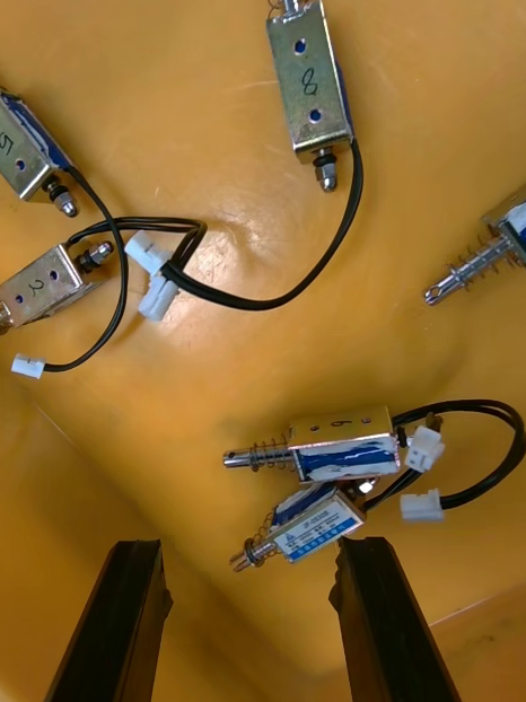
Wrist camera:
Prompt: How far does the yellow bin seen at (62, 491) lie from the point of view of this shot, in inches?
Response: 5.8 inches

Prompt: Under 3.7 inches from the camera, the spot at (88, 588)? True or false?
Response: false

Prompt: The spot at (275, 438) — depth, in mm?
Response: 145 millimetres

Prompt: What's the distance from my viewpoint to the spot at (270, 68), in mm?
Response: 114 millimetres

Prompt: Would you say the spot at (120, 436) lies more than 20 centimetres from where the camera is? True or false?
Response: false

